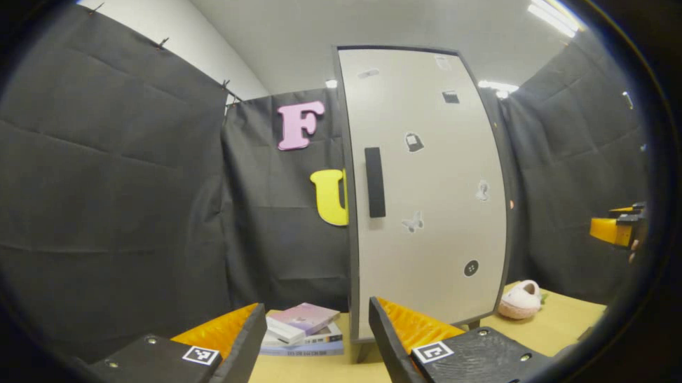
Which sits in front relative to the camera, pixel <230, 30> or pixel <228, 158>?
Pixel <228, 158>.

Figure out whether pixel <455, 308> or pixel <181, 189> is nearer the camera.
Pixel <455, 308>.

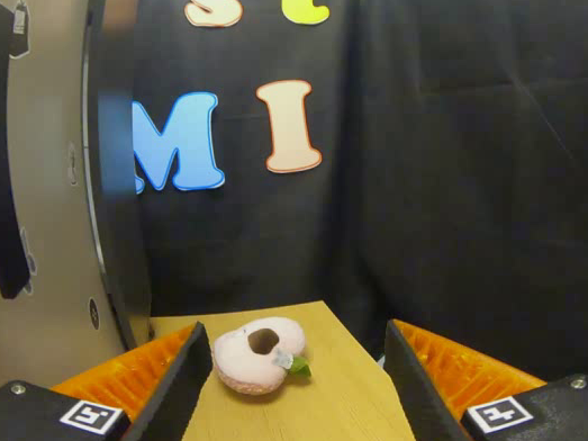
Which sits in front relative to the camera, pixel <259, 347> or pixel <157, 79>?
Pixel <259, 347>.

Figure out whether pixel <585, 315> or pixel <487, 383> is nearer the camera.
Pixel <487, 383>.

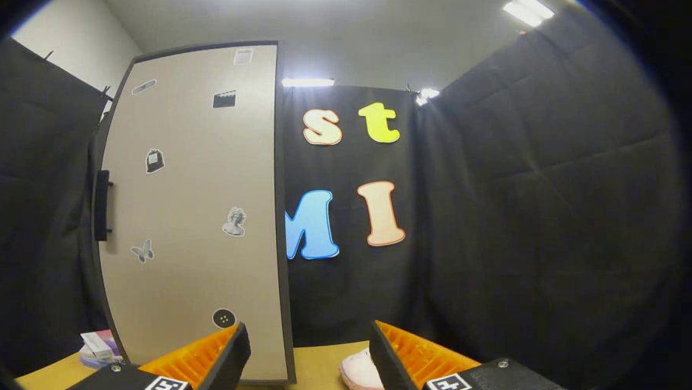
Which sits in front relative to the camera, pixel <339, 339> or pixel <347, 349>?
Pixel <347, 349>.

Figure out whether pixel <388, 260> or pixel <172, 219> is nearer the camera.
Pixel <172, 219>.

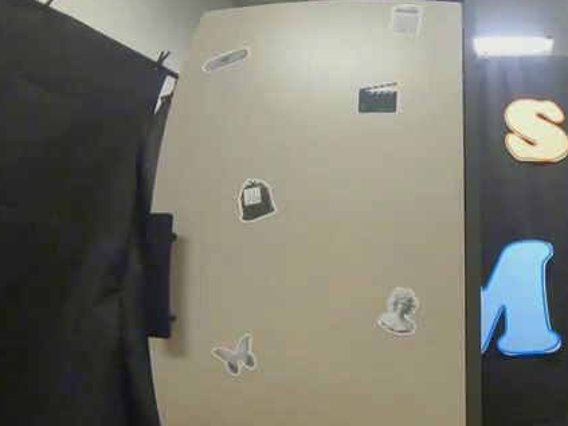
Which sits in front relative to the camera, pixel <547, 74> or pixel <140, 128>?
Pixel <547, 74>.

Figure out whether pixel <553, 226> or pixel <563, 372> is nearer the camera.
Pixel <563, 372>.

